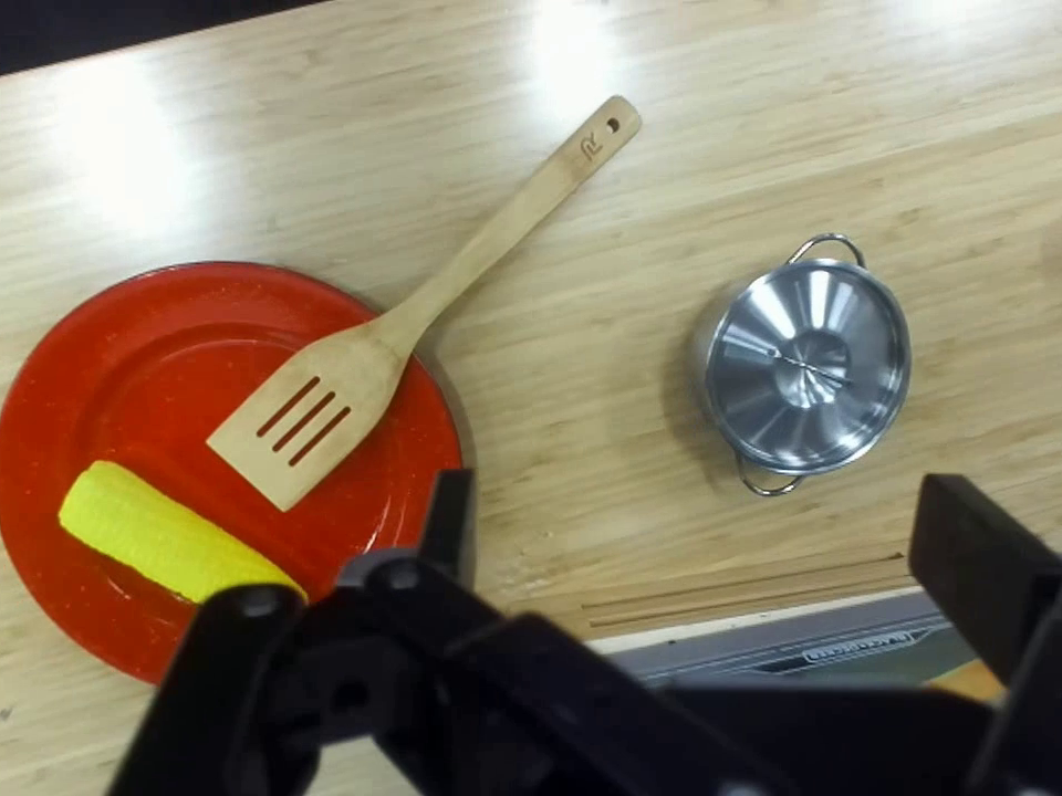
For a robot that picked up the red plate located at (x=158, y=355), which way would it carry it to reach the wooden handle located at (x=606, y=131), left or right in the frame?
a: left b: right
b

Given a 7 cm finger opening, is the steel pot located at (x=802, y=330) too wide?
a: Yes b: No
a

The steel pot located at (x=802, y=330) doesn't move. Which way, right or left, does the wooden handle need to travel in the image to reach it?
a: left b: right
b

